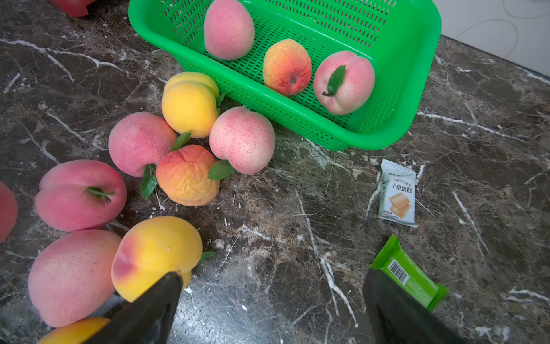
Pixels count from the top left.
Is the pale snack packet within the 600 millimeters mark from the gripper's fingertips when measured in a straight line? yep
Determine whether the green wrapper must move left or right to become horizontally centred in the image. left
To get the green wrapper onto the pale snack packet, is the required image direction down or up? up
